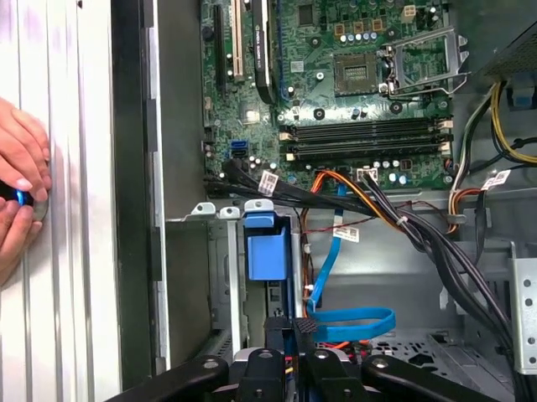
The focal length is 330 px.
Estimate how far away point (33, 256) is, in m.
0.40
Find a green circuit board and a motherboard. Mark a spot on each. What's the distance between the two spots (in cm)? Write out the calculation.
Green circuit board: at (310, 27), depth ≈ 34.2 cm
Motherboard: at (317, 84), depth ≈ 33.9 cm
Difference across the image ≈ 6.1 cm
Depth difference = 34.2 - 33.9 = 0.3 cm
Total distance = √(difference across the image² + depth difference²) = √(6.1² + 0.3²) = 6.1 cm
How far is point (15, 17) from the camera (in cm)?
41.2
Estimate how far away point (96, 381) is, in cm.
38.1
